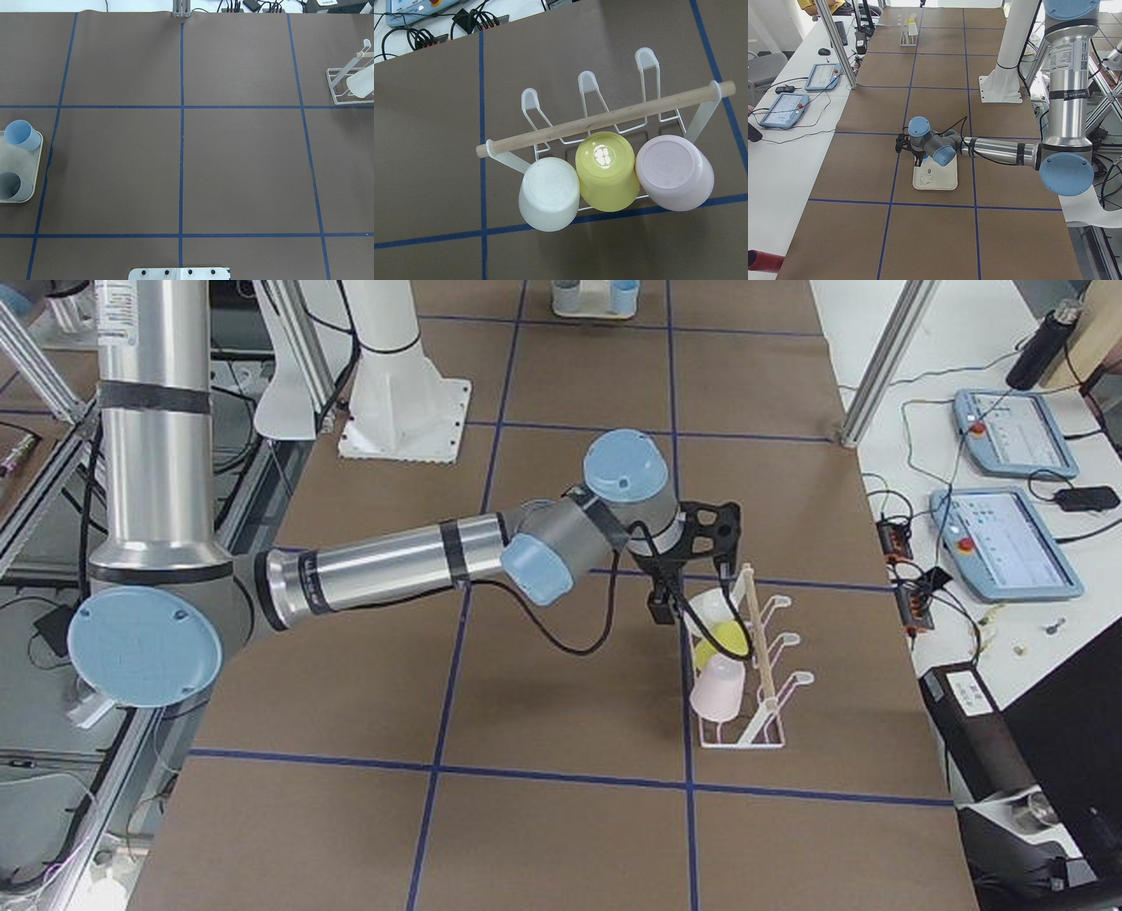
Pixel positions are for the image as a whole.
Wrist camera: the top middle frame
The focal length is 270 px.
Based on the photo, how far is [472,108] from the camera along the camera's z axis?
1.679 feet

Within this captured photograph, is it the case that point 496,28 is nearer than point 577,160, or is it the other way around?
point 577,160

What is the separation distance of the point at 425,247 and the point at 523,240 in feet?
0.58

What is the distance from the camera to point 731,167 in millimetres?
371

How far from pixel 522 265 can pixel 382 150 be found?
369mm

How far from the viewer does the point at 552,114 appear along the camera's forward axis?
464mm

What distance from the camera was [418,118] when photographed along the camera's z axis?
53.9 cm

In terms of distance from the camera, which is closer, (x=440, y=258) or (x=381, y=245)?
(x=440, y=258)

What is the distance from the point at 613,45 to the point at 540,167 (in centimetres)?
30.0

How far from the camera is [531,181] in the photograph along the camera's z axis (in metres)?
0.27

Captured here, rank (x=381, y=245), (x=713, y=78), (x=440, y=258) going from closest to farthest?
1. (x=713, y=78)
2. (x=440, y=258)
3. (x=381, y=245)

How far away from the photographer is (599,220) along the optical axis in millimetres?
395

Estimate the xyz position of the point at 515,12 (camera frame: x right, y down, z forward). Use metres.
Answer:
(-0.117, -0.323, 0.687)

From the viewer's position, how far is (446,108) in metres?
0.53

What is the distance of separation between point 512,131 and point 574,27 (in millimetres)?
226

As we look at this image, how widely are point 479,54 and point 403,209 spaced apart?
32.7 cm

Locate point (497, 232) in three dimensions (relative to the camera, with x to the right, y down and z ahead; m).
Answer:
(-0.103, 0.149, 0.430)

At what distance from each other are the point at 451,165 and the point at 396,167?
4.82 inches

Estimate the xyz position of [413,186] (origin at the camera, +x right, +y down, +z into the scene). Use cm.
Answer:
(-27.4, 8.6, 49.6)

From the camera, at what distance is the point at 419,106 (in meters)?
0.55

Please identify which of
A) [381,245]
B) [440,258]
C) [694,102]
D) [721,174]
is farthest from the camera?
[381,245]

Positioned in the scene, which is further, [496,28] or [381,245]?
[496,28]

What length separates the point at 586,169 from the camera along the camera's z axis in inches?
10.09
